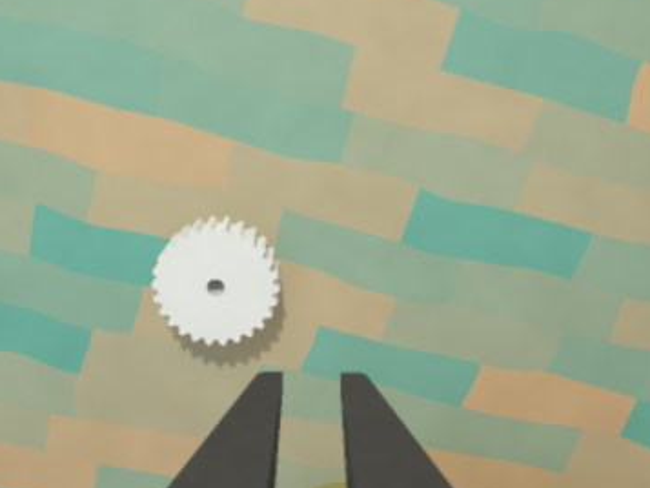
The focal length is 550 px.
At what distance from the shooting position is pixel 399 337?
10.30 inches

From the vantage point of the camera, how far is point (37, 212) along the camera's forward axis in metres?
0.23

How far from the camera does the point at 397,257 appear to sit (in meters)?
0.25

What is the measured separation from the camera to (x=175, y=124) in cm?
22.7

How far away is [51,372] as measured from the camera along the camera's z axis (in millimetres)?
257

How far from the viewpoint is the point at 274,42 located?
0.723 ft

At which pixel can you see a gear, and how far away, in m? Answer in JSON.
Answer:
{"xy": [215, 301], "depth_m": 0.233}
